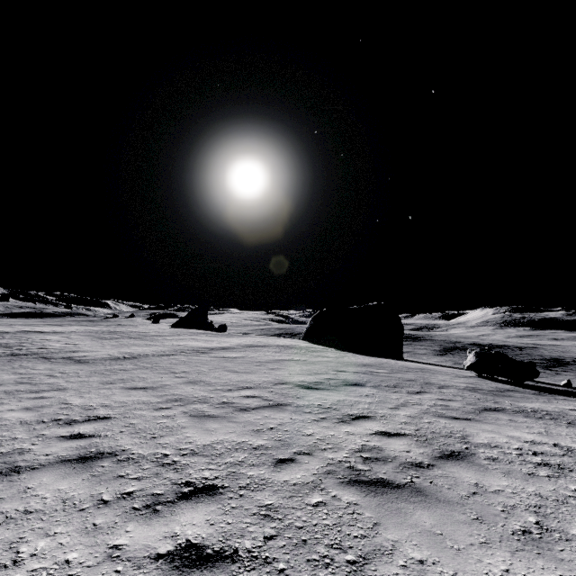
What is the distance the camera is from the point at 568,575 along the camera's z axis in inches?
98.0

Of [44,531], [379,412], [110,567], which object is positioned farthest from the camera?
[379,412]

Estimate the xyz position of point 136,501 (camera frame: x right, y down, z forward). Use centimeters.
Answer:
(-178, 251, 338)

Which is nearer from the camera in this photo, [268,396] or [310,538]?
[310,538]

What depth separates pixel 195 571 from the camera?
2.42 meters

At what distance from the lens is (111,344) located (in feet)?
78.1

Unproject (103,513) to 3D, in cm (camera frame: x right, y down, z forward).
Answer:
(-204, 248, 317)

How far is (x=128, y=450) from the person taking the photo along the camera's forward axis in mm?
4758

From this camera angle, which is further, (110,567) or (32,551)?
(32,551)

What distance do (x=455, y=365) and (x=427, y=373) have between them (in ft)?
138

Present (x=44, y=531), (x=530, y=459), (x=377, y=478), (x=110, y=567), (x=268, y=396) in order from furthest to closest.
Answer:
1. (x=268, y=396)
2. (x=530, y=459)
3. (x=377, y=478)
4. (x=44, y=531)
5. (x=110, y=567)

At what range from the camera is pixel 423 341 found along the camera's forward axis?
255ft

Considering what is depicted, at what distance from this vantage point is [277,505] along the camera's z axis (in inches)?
131

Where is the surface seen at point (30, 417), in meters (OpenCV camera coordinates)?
(-5.77, 2.89, 6.44)

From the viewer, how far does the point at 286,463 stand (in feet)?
14.3

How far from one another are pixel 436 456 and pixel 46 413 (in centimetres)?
828

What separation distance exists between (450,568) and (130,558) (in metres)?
2.83

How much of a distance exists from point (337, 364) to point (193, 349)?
1091 centimetres

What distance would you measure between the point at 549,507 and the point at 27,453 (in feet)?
24.3

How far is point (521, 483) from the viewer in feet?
12.9

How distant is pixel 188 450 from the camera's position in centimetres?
477

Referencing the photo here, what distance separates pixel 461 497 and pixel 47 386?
11711 millimetres

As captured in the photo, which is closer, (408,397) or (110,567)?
(110,567)
